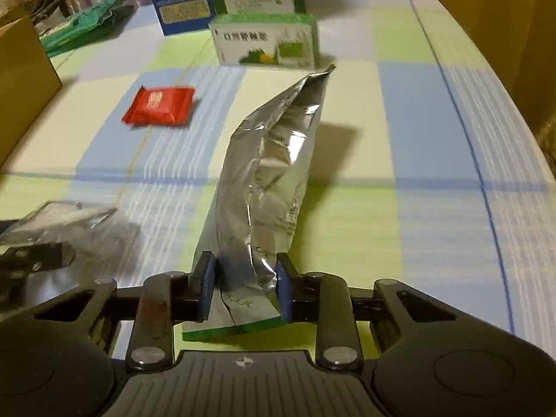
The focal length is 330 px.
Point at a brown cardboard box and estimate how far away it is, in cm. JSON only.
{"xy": [14, 69], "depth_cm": 31.8}
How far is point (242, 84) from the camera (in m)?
0.320
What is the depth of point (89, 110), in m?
0.349
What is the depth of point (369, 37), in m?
0.346
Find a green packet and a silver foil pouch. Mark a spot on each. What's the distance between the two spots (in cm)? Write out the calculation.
Green packet: at (272, 39), depth ≈ 30.0 cm
Silver foil pouch: at (253, 215), depth ≈ 13.4 cm
Offset across the image ≈ 15.5 cm
Depth offset = 30.0 − 13.4 = 16.6 cm
Distance = √(offset across the image² + depth offset²) = √(15.5² + 16.6²) = 22.7 cm
